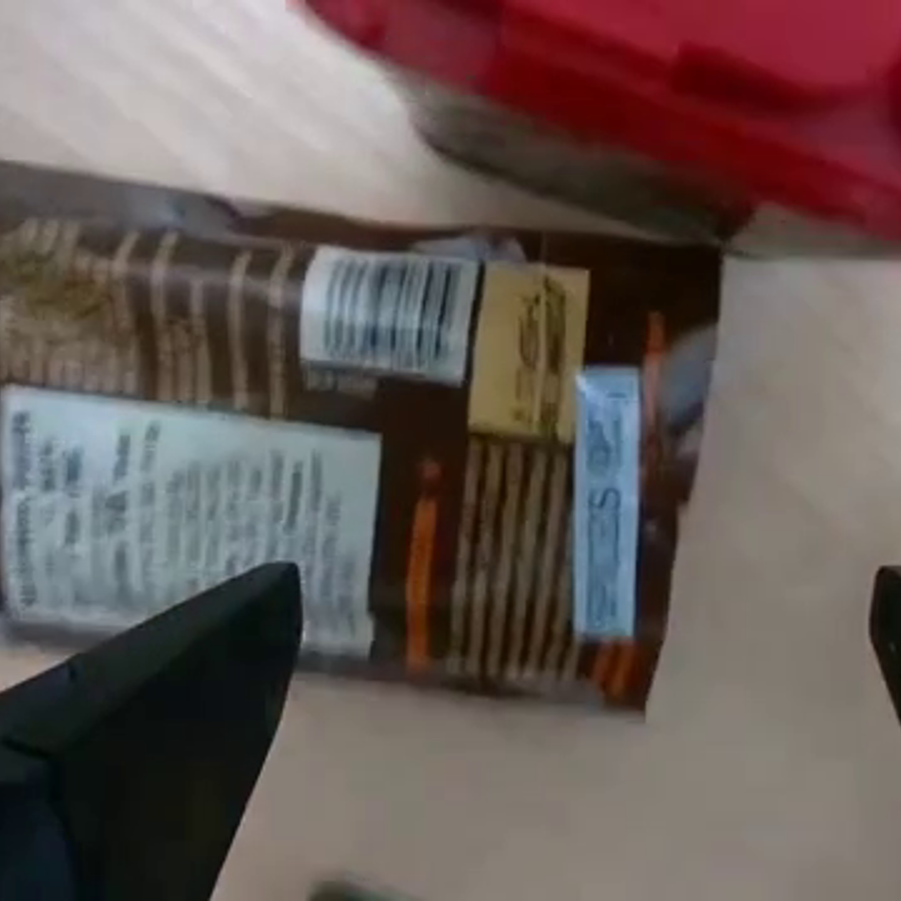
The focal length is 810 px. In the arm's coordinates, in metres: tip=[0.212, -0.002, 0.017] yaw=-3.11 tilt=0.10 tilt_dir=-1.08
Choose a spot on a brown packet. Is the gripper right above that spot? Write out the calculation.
Brown packet: at (269, 414)
Going straight down, the gripper lands at: (584, 540)
Error right in the image ~ -0.049 m
Error up in the image ~ 0.019 m
Image right, in the arm's axes = (cos(yaw), sin(yaw)) = (cos(-3.11), sin(-3.11)) = (-1.000, -0.032)
Image up, in the arm's axes = (-sin(yaw), cos(yaw)) = (0.032, -1.000)
Move = error right * image right + error up * image up = -0.049 * (-1.000, -0.032) + 0.019 * (0.032, -1.000) = (0.050, -0.017) m
Goal = tip + move = (0.212, -0.002) + (0.050, -0.017) = (0.262, -0.019) m
Distance to move = sqrt(0.050**2 + (-0.017)**2) = 0.053 m
Lined up (within 0.02 m)? 0.053 >= 0.02, so no
